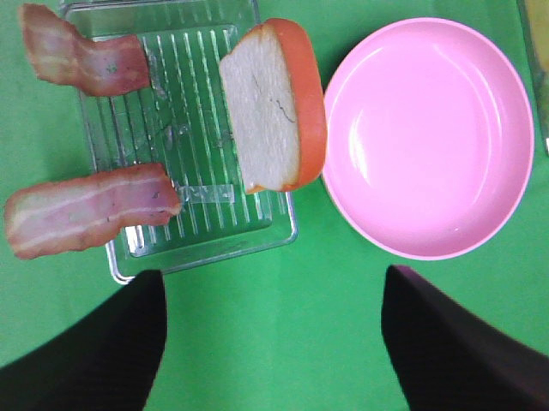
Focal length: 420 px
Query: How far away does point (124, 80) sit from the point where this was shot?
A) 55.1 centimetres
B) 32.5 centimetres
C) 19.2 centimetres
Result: B
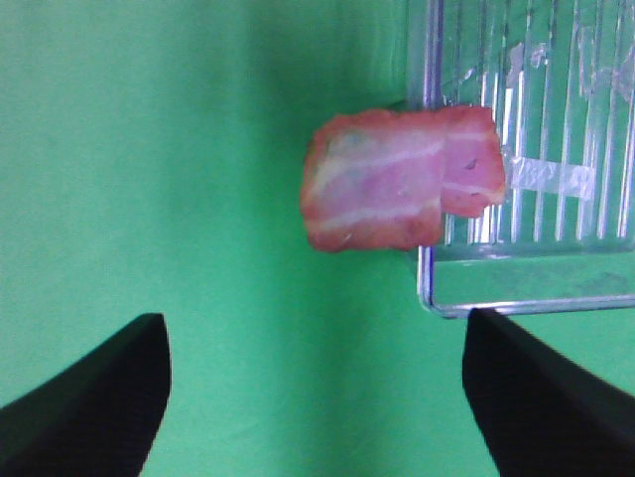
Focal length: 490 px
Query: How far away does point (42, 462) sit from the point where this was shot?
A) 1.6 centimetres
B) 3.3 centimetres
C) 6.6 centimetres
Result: C
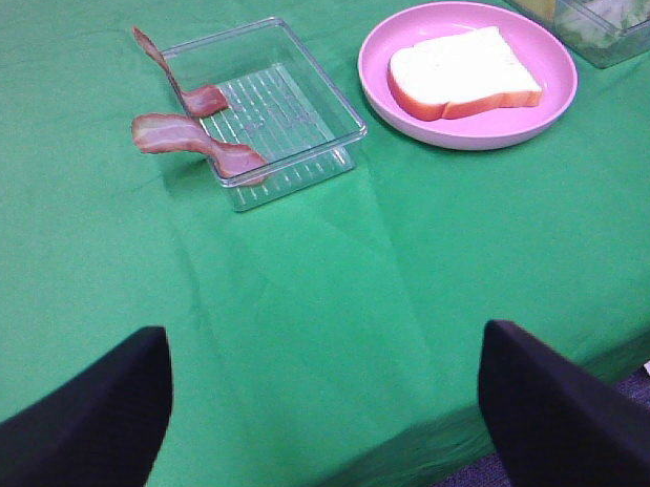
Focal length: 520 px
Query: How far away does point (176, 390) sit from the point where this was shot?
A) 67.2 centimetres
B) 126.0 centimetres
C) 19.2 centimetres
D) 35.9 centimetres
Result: D
